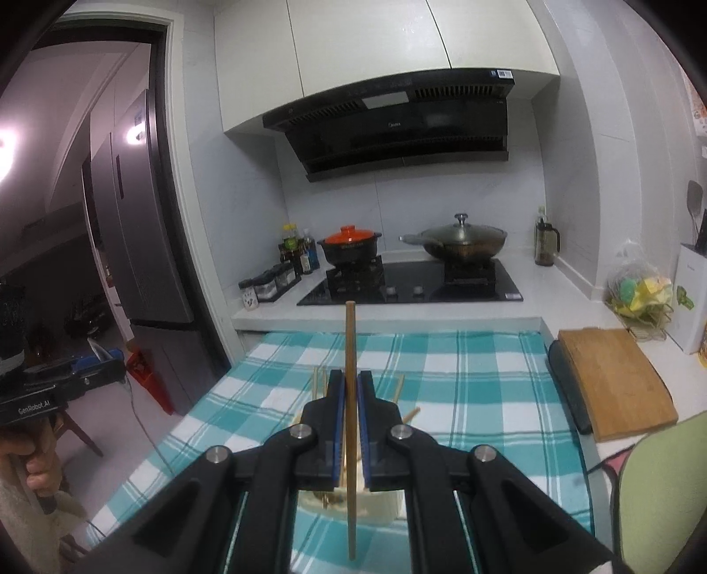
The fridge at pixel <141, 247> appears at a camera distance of 92.1 cm.
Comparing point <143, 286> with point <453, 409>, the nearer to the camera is point <453, 409>.
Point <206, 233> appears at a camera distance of 83.1 cm.
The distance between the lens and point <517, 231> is 101.0 cm.
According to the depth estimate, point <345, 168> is 107.0 cm from the camera.
